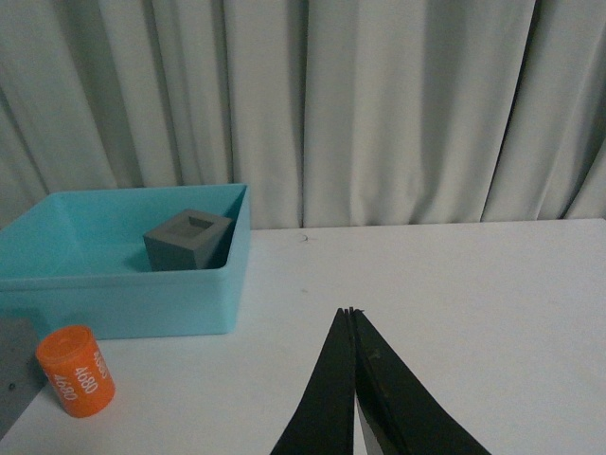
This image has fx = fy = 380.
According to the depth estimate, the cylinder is 340mm from the camera.
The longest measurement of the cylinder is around 92mm.
